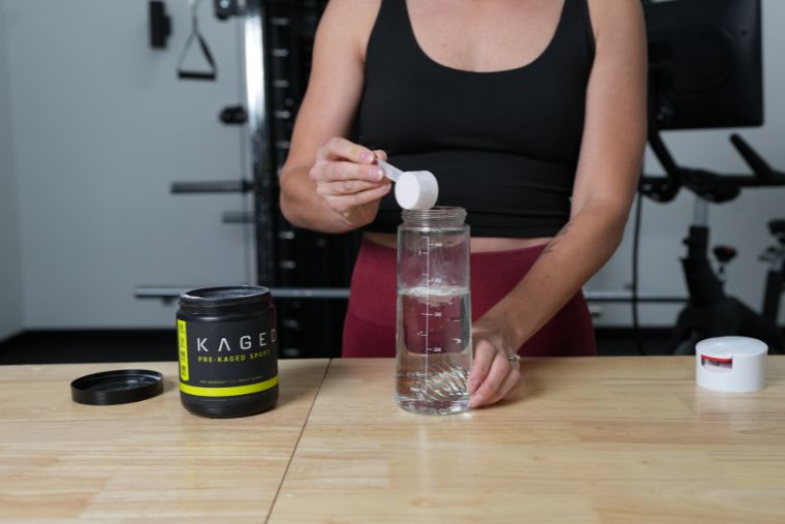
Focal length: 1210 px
- Planning a pinch grasp: is the white plastic container narrower than the 18 cm finger gap?
- yep
- How broad is the clear water bottle?
- approximately 8 cm
- Please estimate the real-world length of the clear water bottle, taking its longest visible dimension.
- approximately 21 cm
- Tell me which of the maroon leggings and the black container lid at (117, 387) is more distant from the lens.
- the maroon leggings
- Let me know whether the white plastic scoop exceeds 7 cm in width.
- nope
- How long is the black container lid at (117, 387), as best you can tell?
- approximately 10 cm
